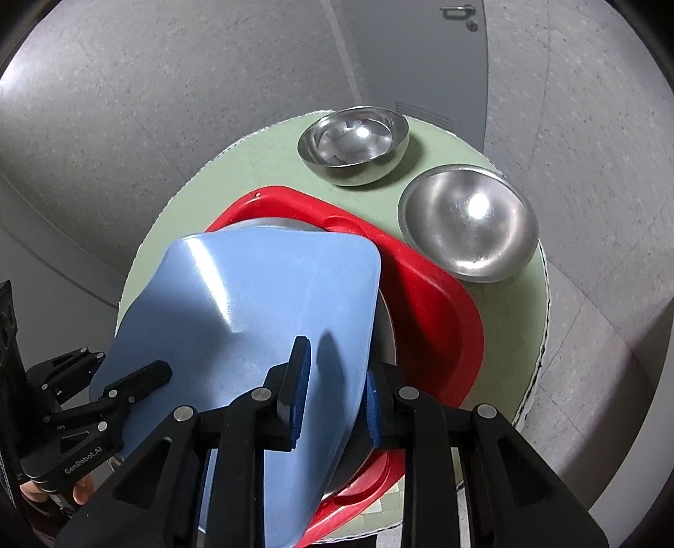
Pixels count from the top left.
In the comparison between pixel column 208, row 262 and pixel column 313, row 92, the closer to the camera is pixel column 208, row 262.
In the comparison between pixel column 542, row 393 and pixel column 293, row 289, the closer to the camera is pixel column 293, row 289.
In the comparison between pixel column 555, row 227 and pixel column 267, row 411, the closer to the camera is pixel column 267, row 411.
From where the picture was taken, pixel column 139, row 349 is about 15.6 centimeters away.
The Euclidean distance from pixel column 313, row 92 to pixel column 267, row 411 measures 165.7 centimeters.
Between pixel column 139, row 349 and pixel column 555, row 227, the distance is 147.8 centimeters.
